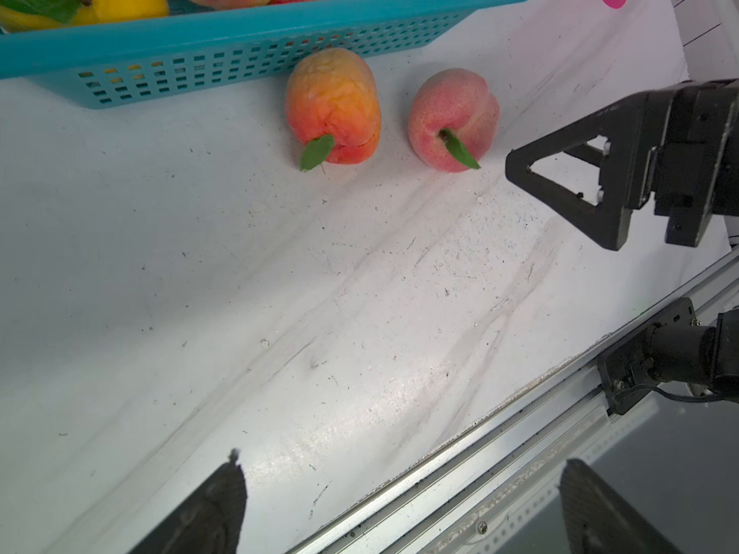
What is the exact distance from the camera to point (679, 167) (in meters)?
0.150

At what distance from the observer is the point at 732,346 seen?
0.316 m

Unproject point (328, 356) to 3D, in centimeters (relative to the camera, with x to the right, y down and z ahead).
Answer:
(-3.0, 5.8, 27.2)

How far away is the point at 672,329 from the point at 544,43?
0.343 metres

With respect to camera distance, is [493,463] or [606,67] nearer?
[493,463]

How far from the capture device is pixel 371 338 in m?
0.285

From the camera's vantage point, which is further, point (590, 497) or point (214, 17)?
point (214, 17)

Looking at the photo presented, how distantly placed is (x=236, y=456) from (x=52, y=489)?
96 mm

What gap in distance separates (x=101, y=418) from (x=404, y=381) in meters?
0.204

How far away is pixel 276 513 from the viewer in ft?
0.825

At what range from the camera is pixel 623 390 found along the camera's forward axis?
373 mm

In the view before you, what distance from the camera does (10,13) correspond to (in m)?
0.172

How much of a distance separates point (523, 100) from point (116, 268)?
15.40 inches

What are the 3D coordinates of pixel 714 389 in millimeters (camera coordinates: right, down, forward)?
(369, 113, 347)

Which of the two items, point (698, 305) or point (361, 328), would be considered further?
point (698, 305)

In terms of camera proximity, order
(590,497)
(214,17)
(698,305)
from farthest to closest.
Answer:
(698,305) → (214,17) → (590,497)

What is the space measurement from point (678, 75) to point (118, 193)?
2.284ft

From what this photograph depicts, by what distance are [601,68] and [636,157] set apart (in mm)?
371

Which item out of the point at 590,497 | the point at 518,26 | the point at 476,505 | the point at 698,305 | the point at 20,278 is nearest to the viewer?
the point at 590,497

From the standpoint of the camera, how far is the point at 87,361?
8.68 inches

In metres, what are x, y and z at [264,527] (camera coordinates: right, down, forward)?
(-0.073, 0.164, 0.248)

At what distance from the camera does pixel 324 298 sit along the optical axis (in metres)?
0.274

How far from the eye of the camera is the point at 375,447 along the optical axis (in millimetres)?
280
